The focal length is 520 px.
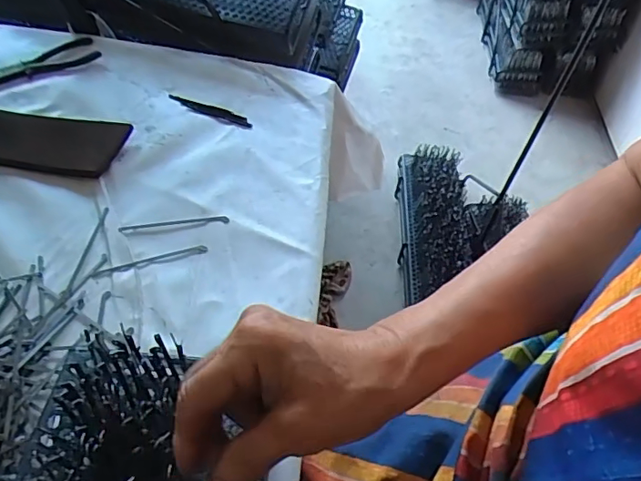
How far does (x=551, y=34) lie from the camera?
1597 millimetres

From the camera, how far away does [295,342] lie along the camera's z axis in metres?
0.242

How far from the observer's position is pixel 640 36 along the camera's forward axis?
60.66 inches

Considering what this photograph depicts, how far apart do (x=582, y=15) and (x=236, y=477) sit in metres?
1.710

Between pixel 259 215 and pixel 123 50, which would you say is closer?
pixel 259 215

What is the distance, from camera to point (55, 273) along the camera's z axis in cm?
50.3

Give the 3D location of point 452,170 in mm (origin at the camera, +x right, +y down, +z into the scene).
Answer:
(326, -173, 1282)

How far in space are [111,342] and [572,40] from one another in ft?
5.347

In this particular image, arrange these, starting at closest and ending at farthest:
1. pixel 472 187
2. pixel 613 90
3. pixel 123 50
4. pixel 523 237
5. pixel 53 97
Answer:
pixel 523 237 → pixel 53 97 → pixel 123 50 → pixel 472 187 → pixel 613 90

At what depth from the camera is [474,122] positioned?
1620mm

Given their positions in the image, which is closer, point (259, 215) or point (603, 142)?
point (259, 215)

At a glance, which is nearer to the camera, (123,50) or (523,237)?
(523,237)

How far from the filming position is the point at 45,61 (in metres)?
0.708

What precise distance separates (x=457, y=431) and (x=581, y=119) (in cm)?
155.4

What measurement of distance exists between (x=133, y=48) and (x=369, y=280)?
692mm

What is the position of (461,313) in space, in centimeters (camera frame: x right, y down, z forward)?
(7.5, 3.9, 27.6)

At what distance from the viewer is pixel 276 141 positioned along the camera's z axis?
2.102 feet

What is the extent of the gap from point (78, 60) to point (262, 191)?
35.7cm

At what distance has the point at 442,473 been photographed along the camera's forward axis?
1.209ft

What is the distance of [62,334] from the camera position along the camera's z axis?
457mm

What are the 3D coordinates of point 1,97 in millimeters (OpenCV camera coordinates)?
(-410, -184, 665)

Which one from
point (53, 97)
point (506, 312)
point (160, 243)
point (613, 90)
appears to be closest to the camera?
point (506, 312)

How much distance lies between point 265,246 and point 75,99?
0.349m
